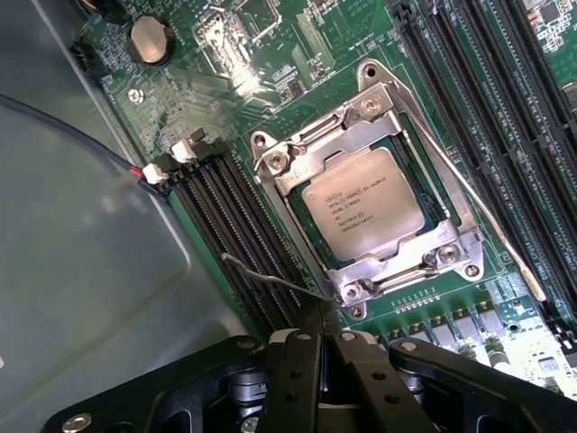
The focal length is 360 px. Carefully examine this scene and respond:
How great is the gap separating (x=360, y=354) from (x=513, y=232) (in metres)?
0.09

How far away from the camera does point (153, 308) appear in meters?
0.16

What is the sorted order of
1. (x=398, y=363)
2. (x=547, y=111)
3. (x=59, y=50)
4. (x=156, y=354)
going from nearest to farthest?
(x=398, y=363)
(x=547, y=111)
(x=156, y=354)
(x=59, y=50)

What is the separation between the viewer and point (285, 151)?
159mm

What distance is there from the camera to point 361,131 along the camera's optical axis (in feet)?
0.47

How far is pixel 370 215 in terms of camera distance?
0.15 metres

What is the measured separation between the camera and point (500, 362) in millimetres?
155

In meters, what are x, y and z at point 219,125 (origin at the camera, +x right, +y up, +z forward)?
(-0.033, 0.046, 0.171)

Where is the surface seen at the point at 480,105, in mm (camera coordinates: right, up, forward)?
(74, 44, 134)

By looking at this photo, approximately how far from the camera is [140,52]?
6.59 inches

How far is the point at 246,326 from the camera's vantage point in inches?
7.91

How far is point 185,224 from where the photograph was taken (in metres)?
0.19

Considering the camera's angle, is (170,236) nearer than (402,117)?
No

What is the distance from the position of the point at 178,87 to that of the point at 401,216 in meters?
0.12

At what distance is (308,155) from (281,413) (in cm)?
10.7

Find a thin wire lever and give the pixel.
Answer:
(270, 279)

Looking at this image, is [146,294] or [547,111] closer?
[547,111]

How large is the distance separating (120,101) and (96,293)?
0.10 m
